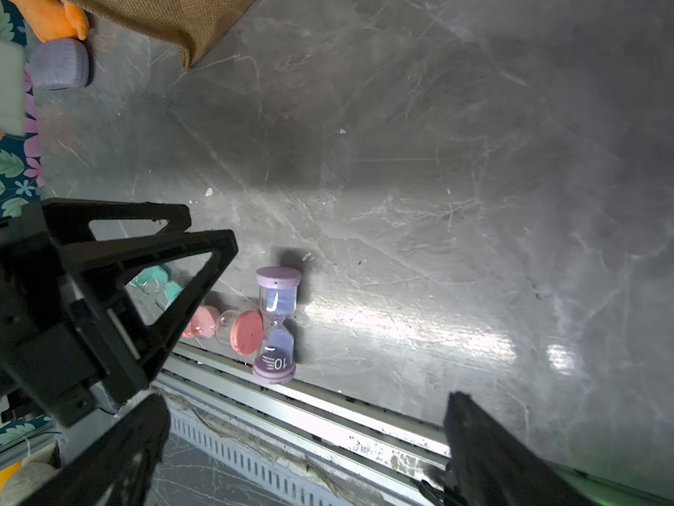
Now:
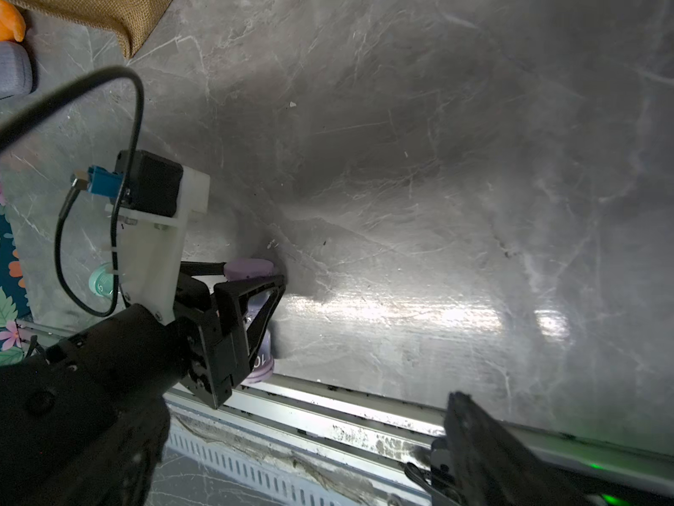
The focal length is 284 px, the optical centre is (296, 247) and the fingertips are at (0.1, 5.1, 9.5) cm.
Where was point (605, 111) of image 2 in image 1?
[644, 176]
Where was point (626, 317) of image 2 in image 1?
[648, 368]
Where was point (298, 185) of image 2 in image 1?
[339, 206]
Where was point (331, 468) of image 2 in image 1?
[343, 477]
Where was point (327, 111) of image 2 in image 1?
[375, 141]
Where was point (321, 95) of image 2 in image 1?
[372, 126]
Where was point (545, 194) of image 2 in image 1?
[580, 245]
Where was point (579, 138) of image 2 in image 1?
[618, 198]
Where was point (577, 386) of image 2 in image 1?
[595, 427]
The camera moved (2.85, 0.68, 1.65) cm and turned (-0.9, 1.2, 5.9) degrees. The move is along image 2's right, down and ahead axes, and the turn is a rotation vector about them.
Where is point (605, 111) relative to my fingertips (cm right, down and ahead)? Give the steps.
Same point in image 1: (644, 176)
Lens distortion: small, but non-square pixels can throw off triangulation
Depth by eye ≈ 15.0 cm
Right of the camera ≈ 16.4 cm
Down from the camera ≈ -6.8 cm
From the fingertips = (right, down, depth) − fingertips = (16.4, -6.8, 15.0) − (0.1, 5.1, 9.5) = (16.3, -11.9, 5.5) cm
Would the fingertips close on that exact spot? no
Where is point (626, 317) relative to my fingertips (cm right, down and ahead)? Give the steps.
Same point in image 1: (648, 368)
Lens distortion: small
With the camera's turn undone = (648, 368) rotated by (0.9, -1.2, -5.9) degrees = (641, 325)
Disparity in x = 641 − 626 = 15 px
Pixels from centre = 641 − 296 = 345 px
Depth = (focal length × move right − pixels from centre × move ahead) / disparity = (284 × 2.85 − 345 × 1.65) / 15 = (809.4 − 569.25) / 15 = 240.15 / 15 = 16.0 cm
Right of the camera ≈ 18.6 cm
Down from the camera ≈ 3.7 cm
From the fingertips = (right, down, depth) − fingertips = (18.6, 3.7, 16.0) − (0.1, 5.1, 9.5) = (18.5, -1.4, 6.5) cm
Would the fingertips close on that exact spot? no
